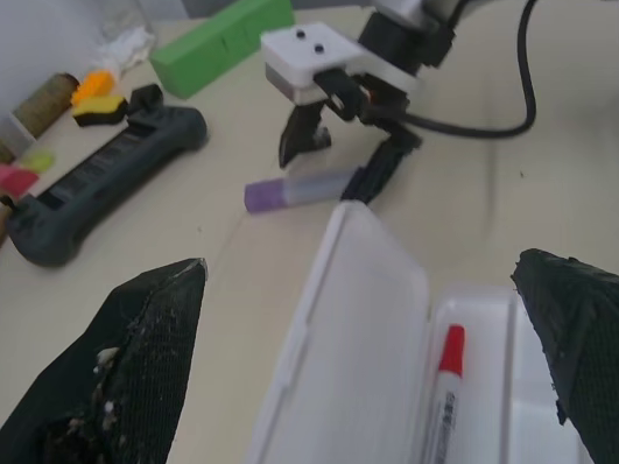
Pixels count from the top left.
the point at (0, 154) minus the point at (395, 286) depth - 0.372 meters
the point at (175, 65) minus the point at (356, 208) depth - 0.361 meters
sensor-to-point at (99, 191) distance - 0.506 meters
the point at (379, 462) depth - 0.249 meters
the point at (596, 366) distance to camera - 0.072 meters
spatial distance the point at (0, 154) to the point at (356, 208) - 0.621 meters
